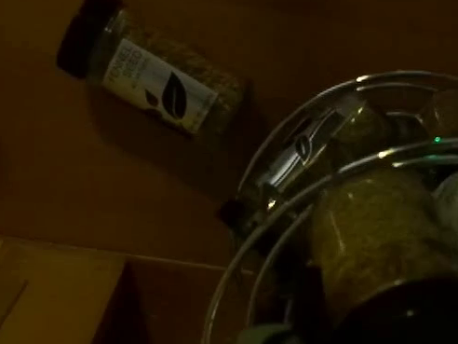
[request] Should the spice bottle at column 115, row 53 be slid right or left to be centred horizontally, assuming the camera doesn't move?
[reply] right
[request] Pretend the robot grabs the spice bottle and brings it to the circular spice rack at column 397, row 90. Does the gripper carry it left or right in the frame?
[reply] right
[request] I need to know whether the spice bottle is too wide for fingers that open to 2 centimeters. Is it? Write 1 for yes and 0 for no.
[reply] 1
